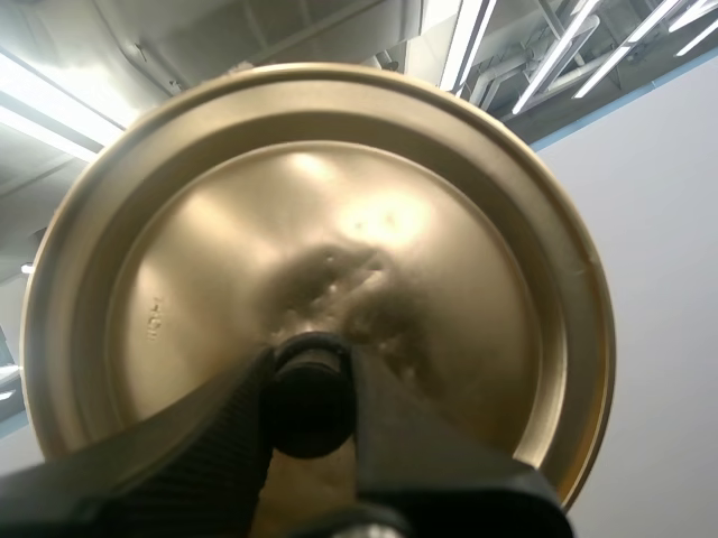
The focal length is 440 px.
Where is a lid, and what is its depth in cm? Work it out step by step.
Position in the image: (287, 201)
Opposite edges: (43, 246), (608, 298)
Size in the image = √((608 - 43)² + (298 - 246)²) = 567 px
Real size ≈ 16.5 cm
Depth = focal length × real size / size in the image = 440 × 16.5 / 567 = 12.8 cm
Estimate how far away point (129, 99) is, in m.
1.756
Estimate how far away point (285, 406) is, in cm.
10.8
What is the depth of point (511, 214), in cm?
12.9
